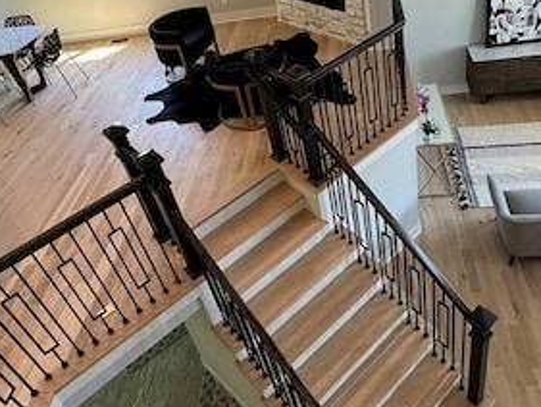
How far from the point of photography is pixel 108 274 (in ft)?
11.3

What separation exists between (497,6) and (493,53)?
584mm

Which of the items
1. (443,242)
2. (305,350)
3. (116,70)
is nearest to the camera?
(305,350)

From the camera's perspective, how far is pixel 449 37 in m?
6.04

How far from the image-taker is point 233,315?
327 cm

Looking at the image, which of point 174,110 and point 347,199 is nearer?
point 347,199

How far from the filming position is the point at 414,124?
4.15 m

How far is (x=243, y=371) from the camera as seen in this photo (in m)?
3.43

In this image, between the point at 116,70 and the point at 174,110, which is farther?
the point at 116,70

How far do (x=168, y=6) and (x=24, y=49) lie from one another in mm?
2123

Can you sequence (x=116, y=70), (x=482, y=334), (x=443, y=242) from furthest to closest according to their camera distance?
(x=116, y=70), (x=443, y=242), (x=482, y=334)

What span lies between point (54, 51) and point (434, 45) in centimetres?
473

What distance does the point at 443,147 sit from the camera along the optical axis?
19.2ft

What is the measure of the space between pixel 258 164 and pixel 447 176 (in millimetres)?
2608

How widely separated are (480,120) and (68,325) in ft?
17.3

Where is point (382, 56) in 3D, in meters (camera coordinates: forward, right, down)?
(4.76, 1.16, -1.52)

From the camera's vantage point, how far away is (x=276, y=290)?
3614 millimetres

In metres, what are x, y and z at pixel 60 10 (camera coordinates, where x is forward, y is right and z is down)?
(6.99, -3.07, -2.88)

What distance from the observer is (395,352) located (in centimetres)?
367

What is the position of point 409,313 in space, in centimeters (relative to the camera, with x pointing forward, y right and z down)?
(380, 107, 79)

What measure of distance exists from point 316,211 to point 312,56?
7.49 feet

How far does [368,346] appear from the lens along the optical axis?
3.58 m

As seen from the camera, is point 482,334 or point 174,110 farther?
point 174,110
